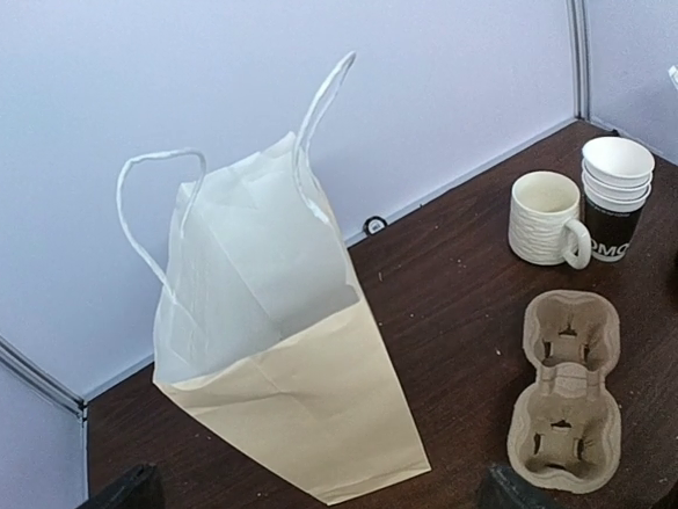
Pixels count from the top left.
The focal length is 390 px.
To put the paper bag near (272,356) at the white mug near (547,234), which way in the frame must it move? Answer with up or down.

Up

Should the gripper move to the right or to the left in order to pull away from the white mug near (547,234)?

Left

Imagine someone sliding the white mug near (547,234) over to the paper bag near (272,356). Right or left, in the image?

Left

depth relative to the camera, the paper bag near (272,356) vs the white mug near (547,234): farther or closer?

Closer

